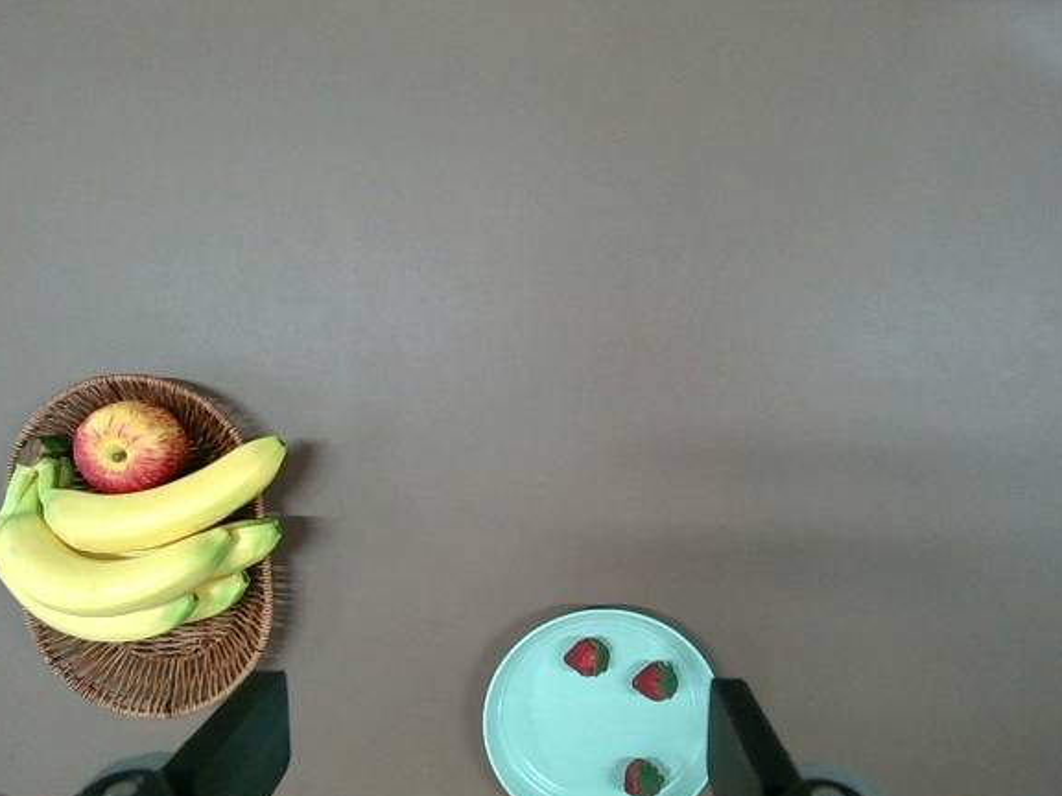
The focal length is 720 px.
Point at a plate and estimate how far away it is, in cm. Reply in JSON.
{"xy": [561, 730], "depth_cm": 61.0}
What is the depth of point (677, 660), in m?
0.598
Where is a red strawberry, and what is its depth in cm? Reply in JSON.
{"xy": [655, 680], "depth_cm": 58.7}
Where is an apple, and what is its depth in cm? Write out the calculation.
Position in the image: (129, 444)
Endpoints: (117, 401), (142, 488)
Apparent size = √((142 − 117)² + (488 − 401)²) = 91 px
True size ≈ 6.7 cm
Distance = focal length × true size ÷ apparent size = 720 × 6.7 ÷ 91 = 53.0 cm
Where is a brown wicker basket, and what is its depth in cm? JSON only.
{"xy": [188, 669], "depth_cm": 59.9}
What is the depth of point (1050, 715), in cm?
60.7
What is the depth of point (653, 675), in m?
0.588
